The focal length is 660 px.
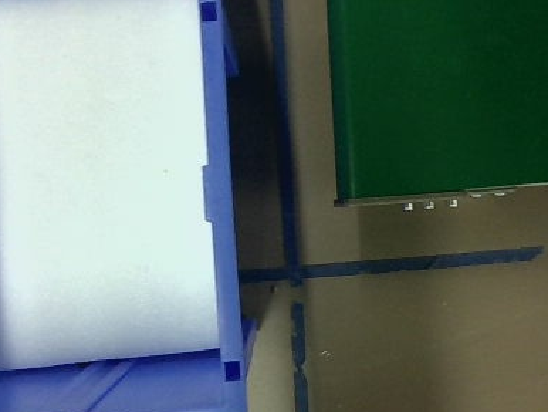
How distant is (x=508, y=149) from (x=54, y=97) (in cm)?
29.9

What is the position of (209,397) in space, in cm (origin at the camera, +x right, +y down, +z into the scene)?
(-3.7, 11.0, 37.6)

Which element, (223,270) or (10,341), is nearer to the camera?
(223,270)

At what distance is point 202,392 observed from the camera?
1.256 ft

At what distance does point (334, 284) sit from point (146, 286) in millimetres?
133

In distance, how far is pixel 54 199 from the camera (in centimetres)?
44.5

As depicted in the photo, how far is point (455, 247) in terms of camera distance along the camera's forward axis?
474 mm

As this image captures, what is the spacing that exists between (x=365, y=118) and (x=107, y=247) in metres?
0.19

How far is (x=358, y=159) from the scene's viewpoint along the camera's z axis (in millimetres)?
411

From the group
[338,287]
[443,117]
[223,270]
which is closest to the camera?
[223,270]

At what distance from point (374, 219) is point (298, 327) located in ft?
0.32

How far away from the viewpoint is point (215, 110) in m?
0.36

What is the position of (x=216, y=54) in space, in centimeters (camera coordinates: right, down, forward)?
(-3.1, -8.2, 36.2)

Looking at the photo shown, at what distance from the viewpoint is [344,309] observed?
0.48 m

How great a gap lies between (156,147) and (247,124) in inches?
2.83

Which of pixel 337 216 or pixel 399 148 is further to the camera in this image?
pixel 337 216

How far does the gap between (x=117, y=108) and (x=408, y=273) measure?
23.5cm

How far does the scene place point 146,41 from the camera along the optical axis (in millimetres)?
448

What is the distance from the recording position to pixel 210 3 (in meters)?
0.36

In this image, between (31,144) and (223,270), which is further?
(31,144)

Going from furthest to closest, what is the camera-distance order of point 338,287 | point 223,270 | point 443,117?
1. point 338,287
2. point 443,117
3. point 223,270

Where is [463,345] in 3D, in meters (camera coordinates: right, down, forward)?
(0.138, 0.102, 0.472)

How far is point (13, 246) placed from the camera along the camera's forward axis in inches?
17.50
